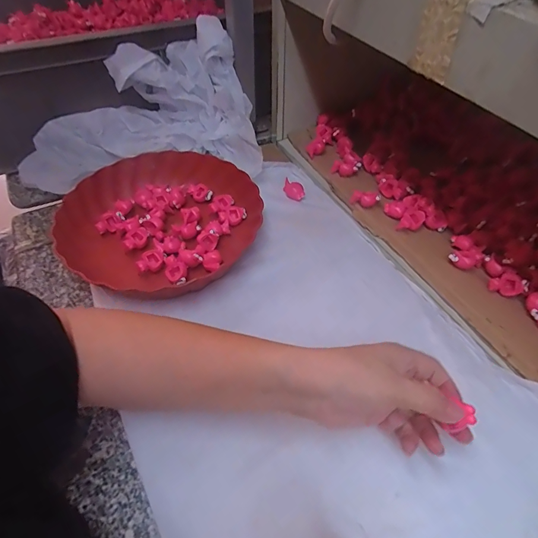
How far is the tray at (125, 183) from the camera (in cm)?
49.6
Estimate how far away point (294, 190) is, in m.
0.542
